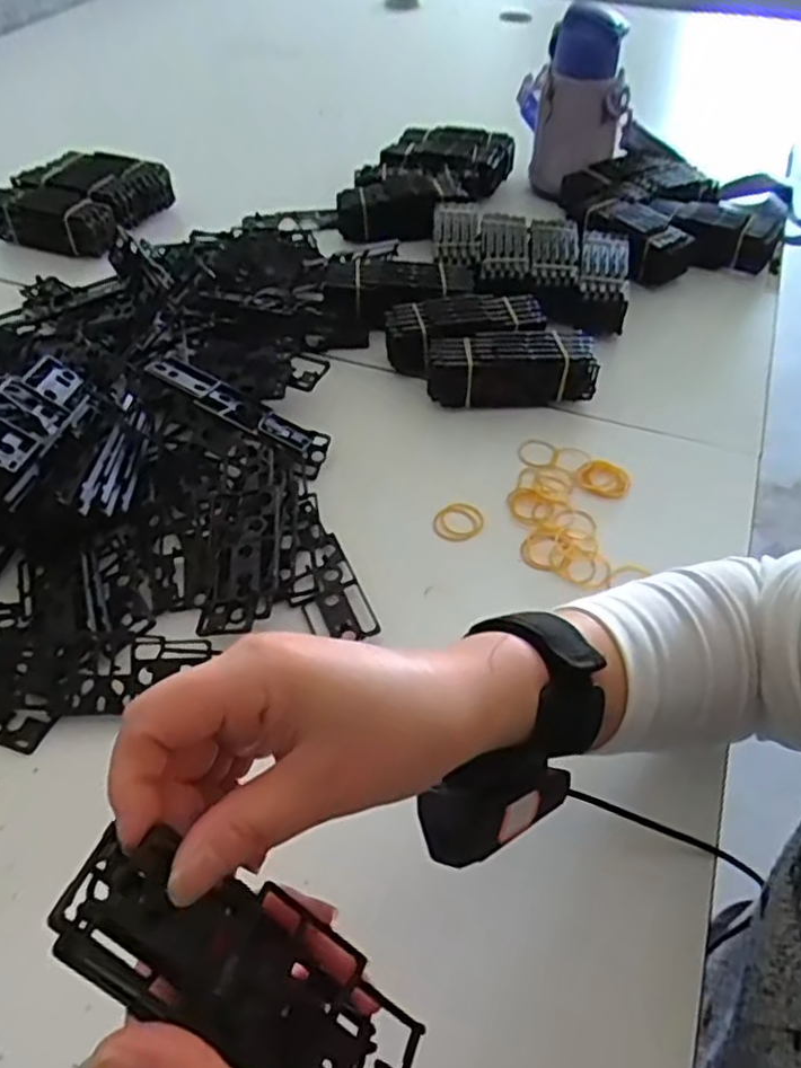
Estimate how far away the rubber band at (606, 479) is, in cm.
52.7
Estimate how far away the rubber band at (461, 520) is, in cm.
50.1
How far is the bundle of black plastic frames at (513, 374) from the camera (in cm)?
57.9
